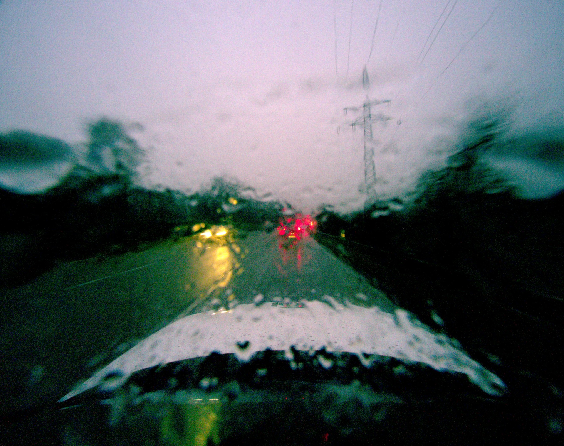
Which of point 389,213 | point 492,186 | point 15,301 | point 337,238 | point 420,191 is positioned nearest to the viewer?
point 15,301

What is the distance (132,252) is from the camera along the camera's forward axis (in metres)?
12.4

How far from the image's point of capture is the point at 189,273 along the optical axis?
668cm

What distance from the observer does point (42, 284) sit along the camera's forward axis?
559 cm

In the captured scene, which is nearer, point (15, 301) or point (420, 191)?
point (15, 301)

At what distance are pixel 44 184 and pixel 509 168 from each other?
33.5 metres

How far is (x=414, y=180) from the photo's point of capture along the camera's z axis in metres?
10.9

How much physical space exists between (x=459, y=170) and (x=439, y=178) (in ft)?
2.97

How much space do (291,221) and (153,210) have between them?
25333 mm

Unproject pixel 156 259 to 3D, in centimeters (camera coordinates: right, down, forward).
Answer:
(-579, 165, 945)

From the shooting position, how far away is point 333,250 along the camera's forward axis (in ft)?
38.2

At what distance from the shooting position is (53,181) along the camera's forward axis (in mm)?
21096

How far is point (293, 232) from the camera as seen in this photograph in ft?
51.2

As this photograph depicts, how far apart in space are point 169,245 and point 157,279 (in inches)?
447

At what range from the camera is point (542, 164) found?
20.2 feet

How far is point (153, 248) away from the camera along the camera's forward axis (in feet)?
46.5

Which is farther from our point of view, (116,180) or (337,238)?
(116,180)

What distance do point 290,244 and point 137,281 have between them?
10.8 m

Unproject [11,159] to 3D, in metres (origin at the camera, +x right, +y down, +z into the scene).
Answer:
(-25.24, -5.65, 19.44)

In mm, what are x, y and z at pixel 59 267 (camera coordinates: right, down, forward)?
(-8841, 1740, 8233)

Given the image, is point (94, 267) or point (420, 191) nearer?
point (94, 267)

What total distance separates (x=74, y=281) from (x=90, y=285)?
934 millimetres

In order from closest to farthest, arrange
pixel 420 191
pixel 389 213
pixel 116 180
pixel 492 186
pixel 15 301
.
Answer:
pixel 15 301, pixel 492 186, pixel 420 191, pixel 389 213, pixel 116 180
